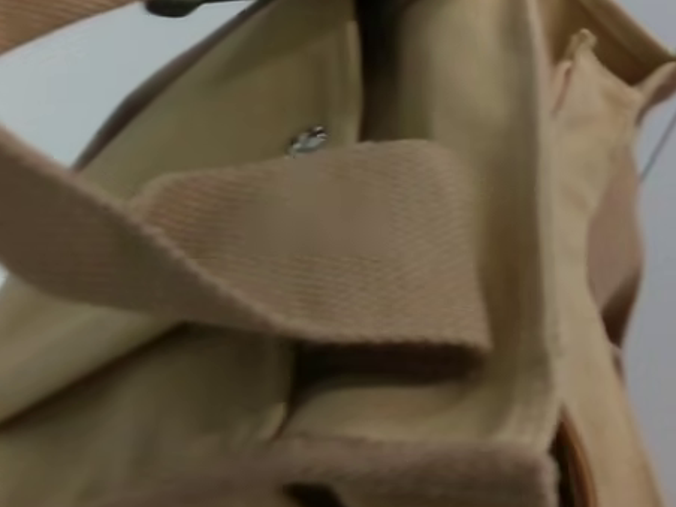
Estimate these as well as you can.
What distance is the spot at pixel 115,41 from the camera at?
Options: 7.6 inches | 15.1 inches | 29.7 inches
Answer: 29.7 inches
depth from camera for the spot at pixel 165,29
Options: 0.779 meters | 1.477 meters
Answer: 0.779 meters
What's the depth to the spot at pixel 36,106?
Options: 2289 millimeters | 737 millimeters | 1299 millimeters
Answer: 737 millimeters
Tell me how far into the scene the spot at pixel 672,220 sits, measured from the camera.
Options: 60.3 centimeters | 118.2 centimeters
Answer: 60.3 centimeters
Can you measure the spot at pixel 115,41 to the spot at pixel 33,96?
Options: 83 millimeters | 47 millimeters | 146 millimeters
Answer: 83 millimeters
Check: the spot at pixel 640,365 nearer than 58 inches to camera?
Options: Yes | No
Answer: Yes
